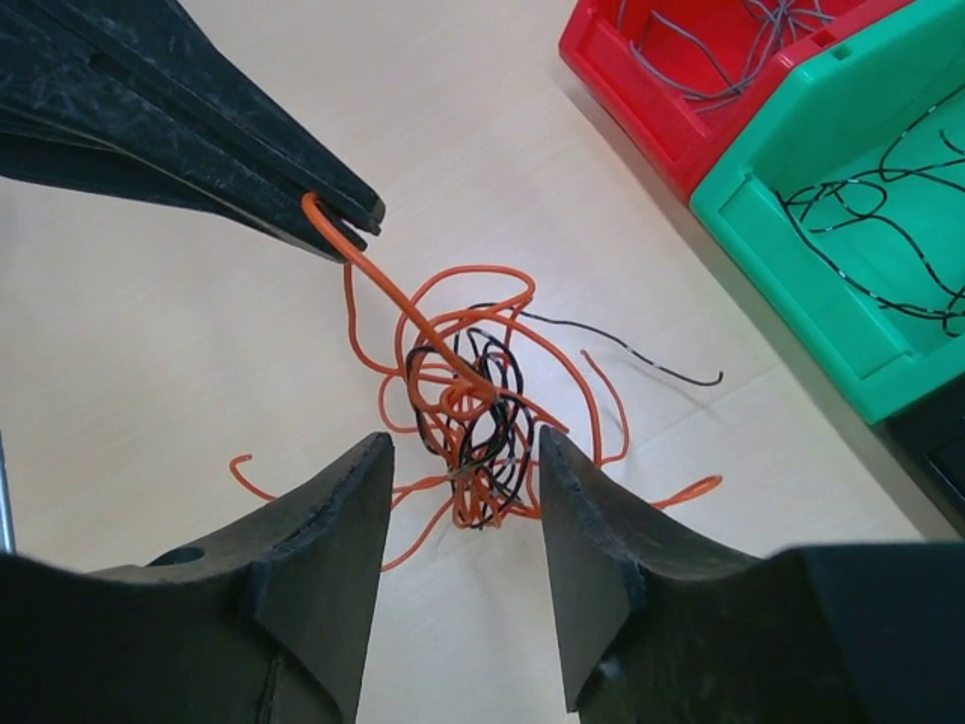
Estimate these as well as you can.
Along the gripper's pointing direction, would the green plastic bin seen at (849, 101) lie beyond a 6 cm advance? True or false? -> true
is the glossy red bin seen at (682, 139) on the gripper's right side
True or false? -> true
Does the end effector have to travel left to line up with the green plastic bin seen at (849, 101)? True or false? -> false
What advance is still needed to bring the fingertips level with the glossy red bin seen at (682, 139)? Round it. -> ~17 cm
